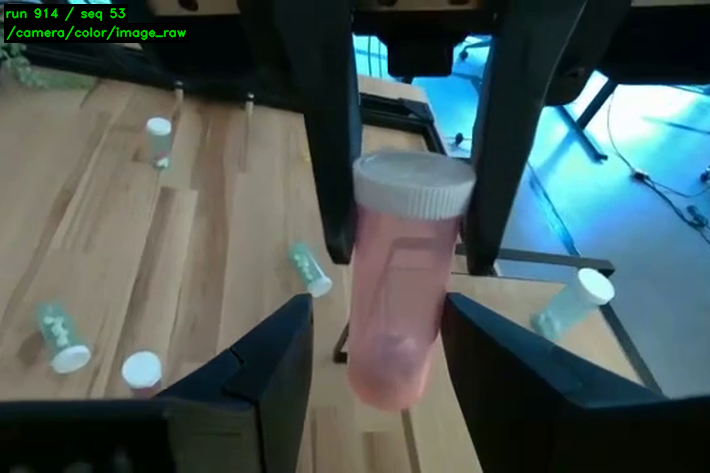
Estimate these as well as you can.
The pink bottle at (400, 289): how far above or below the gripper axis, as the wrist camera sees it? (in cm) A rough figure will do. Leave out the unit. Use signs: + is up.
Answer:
1
